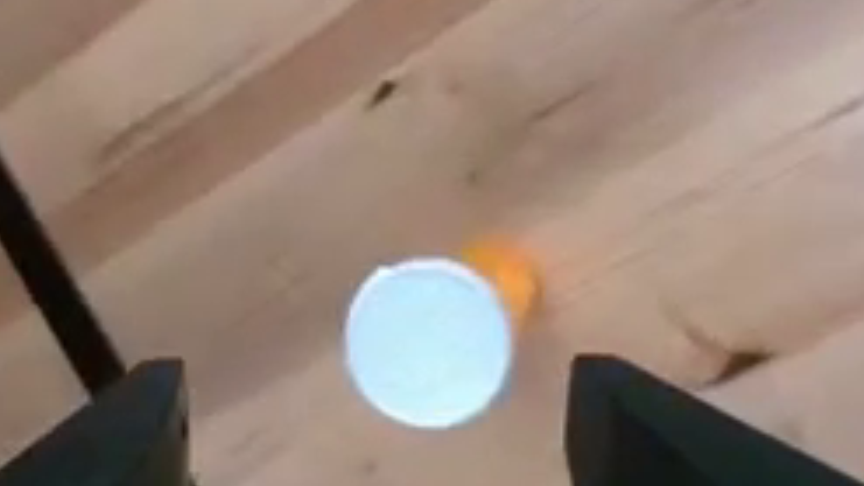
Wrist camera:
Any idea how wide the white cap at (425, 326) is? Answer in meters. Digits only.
0.03
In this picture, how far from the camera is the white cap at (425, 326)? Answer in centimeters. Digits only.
18
